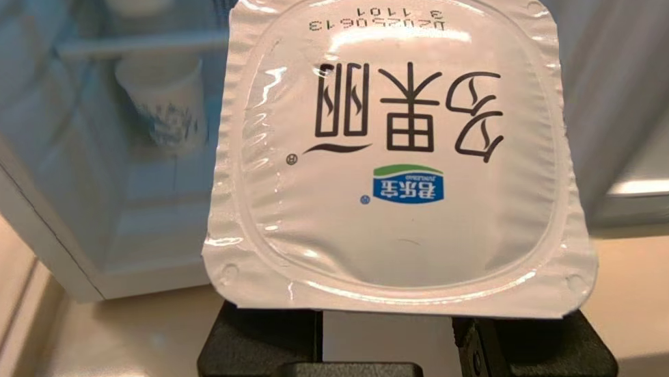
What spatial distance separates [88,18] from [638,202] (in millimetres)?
522

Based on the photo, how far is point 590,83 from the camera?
0.21 m

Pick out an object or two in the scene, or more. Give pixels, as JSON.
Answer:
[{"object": "flat printed lid", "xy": [395, 134]}]

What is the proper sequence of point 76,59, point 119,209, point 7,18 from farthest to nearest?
point 119,209
point 76,59
point 7,18

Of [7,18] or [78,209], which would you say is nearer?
[7,18]

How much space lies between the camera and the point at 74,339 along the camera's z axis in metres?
0.38

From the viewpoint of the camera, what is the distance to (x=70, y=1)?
31.7 cm

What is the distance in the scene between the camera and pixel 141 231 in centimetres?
38.9

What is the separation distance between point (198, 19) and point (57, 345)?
0.30 m

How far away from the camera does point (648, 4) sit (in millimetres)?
177

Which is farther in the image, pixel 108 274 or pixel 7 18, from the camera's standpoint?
pixel 108 274

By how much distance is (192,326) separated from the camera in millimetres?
390

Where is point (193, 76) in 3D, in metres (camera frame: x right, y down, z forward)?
(-0.127, -0.101, 0.396)

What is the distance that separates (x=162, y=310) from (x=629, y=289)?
0.44 meters

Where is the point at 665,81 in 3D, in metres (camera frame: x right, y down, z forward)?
(0.152, -0.049, 0.197)

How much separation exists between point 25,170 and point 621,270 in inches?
20.10

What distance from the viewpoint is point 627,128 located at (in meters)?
0.22

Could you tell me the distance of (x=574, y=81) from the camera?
223 millimetres
